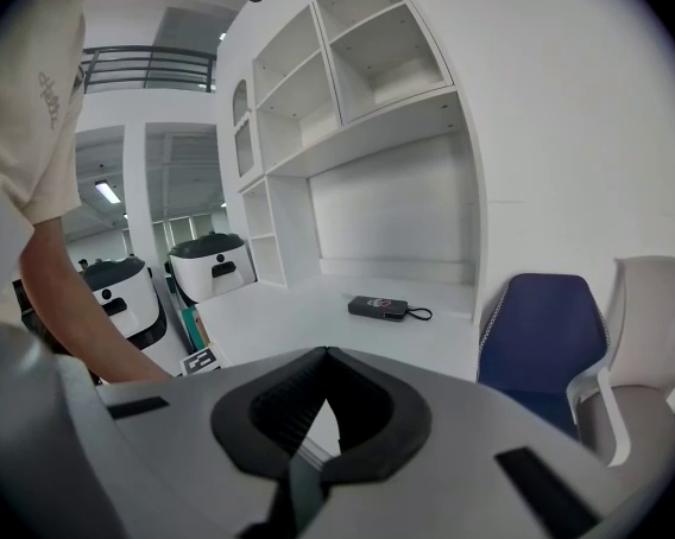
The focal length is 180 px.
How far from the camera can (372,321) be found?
46.2cm

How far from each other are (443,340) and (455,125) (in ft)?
1.867

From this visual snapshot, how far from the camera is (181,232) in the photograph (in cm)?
460.6

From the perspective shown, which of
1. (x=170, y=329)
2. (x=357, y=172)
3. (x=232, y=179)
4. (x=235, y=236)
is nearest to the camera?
(x=357, y=172)

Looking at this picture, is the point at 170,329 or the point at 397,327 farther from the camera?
the point at 170,329

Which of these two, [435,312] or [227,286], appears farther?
[227,286]

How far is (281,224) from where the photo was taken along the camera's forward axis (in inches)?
29.23

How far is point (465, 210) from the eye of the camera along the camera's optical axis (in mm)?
485

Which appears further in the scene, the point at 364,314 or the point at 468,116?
the point at 364,314

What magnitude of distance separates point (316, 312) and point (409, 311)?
271 mm

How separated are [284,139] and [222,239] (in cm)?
77.3

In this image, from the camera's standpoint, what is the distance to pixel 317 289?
743 millimetres

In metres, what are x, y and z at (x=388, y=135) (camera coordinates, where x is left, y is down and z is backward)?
(-0.157, -0.403, -0.457)

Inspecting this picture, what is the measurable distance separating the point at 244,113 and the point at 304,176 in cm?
47.3

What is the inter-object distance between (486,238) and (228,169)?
1930 millimetres

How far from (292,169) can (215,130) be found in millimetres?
1942

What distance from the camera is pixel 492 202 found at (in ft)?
1.428

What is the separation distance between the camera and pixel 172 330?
873 millimetres

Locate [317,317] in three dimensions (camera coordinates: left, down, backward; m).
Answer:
(0.057, 0.143, -0.520)

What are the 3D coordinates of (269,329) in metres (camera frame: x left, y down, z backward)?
(0.194, 0.173, -0.481)

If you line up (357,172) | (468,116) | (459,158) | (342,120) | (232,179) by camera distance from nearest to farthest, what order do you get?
(468,116)
(342,120)
(459,158)
(357,172)
(232,179)

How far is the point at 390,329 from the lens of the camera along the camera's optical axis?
41.4 centimetres

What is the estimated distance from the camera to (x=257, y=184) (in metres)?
0.723
